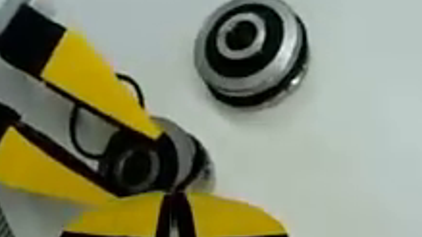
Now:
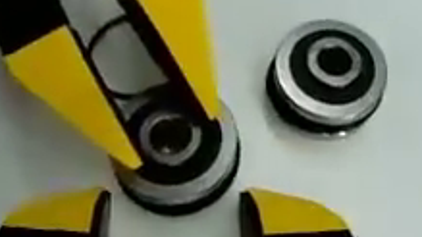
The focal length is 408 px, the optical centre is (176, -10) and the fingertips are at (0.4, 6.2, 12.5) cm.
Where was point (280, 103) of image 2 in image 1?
[218, 93]
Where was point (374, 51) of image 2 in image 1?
[277, 6]
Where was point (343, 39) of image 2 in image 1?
[245, 11]
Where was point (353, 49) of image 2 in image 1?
[256, 16]
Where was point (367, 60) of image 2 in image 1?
[272, 20]
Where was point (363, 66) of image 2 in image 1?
[268, 27]
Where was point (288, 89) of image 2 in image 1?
[216, 79]
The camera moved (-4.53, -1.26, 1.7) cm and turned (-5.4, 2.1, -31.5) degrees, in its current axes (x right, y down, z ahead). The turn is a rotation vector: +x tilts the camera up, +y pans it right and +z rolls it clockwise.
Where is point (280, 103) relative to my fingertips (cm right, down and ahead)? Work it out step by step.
In image 1: (218, 93)
Lens distortion: small
With the camera's turn undone = (218, 93) rotated by (5.4, -2.1, 31.5) degrees = (154, 57)
Parallax in x = 154 - 280 = -126 px
Pixels from centre = 154 - 176 = -22 px
Depth = (focal length * move right - pixels from centre * move ahead) / parallax = (408 * (-4.53) - (-22) * 1.7) / (-126) = (-1848.24 - (-37.4)) / (-126) = -1810.84 / (-126) = 14.4 cm
Right of the camera: about 3.9 cm
Down from the camera: about 4.2 cm
Offset = (right, down, depth) - fingertips = (3.9, 4.2, 14.4) - (0.4, 6.2, 12.5) = (3.5, -2.0, 1.9) cm
Between the fingers? no
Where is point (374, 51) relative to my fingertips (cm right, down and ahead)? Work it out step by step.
In image 1: (277, 6)
Lens distortion: too large to triangulate
Estimated depth: about 13.6 cm
Right of the camera: about 7.3 cm
Down from the camera: about 2.2 cm
Offset = (right, down, depth) - fingertips = (7.3, 2.2, 13.6) - (0.4, 6.2, 12.5) = (6.9, -4.0, 1.1) cm
Between the fingers? no
